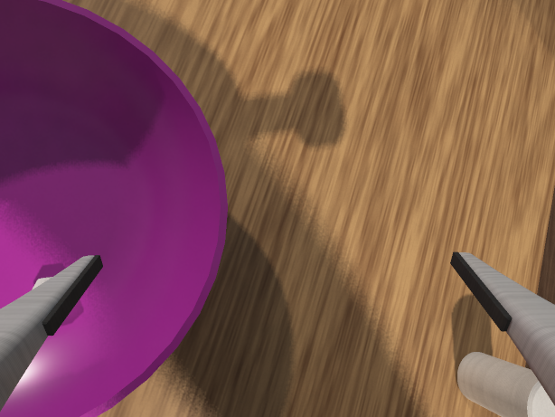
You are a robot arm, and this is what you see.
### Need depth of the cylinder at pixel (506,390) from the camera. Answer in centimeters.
approximately 17.0cm

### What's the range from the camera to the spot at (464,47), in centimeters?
approximately 23.0cm

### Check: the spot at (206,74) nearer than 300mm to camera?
yep

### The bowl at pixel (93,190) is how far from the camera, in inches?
approximately 6.2in

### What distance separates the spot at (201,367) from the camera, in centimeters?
approximately 16.5cm

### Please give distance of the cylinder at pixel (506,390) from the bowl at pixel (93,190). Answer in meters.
approximately 0.219m

